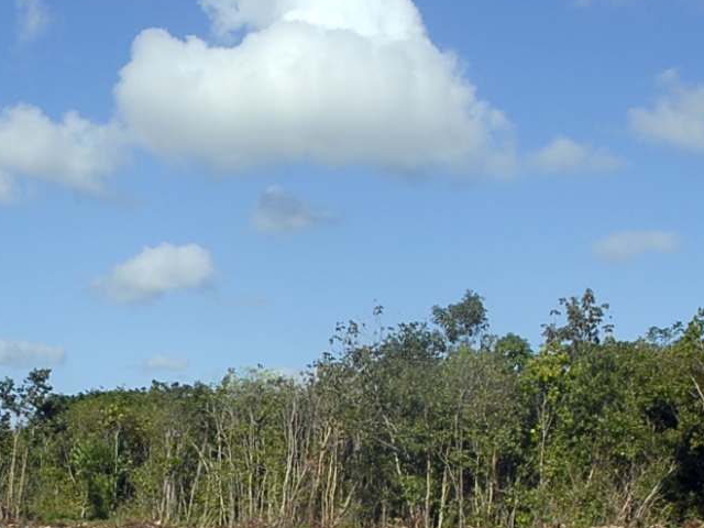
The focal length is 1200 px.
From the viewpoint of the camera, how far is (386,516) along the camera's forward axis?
21456 millimetres

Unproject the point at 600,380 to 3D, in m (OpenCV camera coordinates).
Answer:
(3.98, 1.90, 19.84)

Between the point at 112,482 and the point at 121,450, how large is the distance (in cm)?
119

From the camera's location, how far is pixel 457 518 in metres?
20.7

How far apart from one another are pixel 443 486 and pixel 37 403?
952cm

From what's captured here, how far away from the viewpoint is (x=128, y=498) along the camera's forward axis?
25.1 metres

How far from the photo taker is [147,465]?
2394cm

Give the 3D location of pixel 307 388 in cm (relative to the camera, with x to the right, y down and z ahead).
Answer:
(-81, 226, 2152)

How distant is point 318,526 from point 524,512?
3591mm

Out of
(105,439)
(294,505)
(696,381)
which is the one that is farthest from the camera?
(105,439)

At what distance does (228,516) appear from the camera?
72.2 ft

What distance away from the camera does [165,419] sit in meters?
23.7

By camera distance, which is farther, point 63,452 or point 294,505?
point 63,452

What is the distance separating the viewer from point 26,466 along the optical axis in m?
24.1

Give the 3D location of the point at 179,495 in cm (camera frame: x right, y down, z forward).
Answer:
(-342, 460, 2331)

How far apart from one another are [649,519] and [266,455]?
6.97 meters

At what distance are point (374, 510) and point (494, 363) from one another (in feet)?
12.1

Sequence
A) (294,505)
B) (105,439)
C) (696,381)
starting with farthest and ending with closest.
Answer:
(105,439) > (294,505) > (696,381)

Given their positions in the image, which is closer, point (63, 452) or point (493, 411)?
point (493, 411)

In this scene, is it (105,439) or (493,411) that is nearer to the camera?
(493,411)

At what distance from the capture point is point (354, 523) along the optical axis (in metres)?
20.9

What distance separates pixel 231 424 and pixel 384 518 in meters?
3.59

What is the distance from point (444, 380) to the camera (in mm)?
20874
